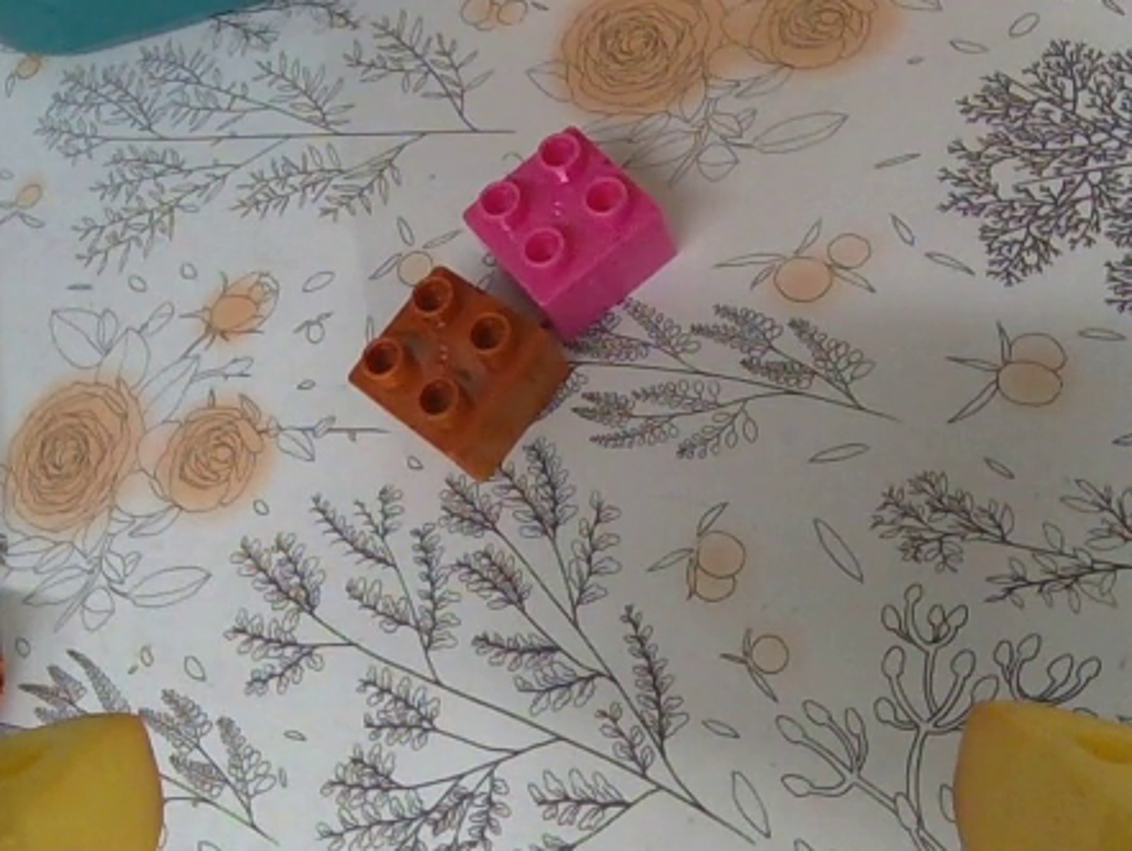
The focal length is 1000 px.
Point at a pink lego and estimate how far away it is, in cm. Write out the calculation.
Position in the image: (569, 226)
Opposite edges: (521, 165), (627, 293)
Apparent span = sqrt((627 - 521)^2 + (293 - 165)^2) = 166 px
Physical span: about 3.6 cm
Distance from the camera = focal length * physical span / apparent span = 1000 * 3.6 / 166 = 21.7 cm
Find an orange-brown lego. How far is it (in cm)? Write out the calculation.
Position in the image: (462, 367)
Opposite edges: (397, 317), (530, 421)
Apparent span = sqrt((530 - 397)^2 + (421 - 317)^2) = 169 px
Physical span: about 3.5 cm
Distance from the camera = focal length * physical span / apparent span = 1000 * 3.5 / 169 = 20.7 cm
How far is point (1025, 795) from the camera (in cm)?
8.2
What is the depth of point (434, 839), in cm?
18.6
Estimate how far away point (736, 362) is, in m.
0.20
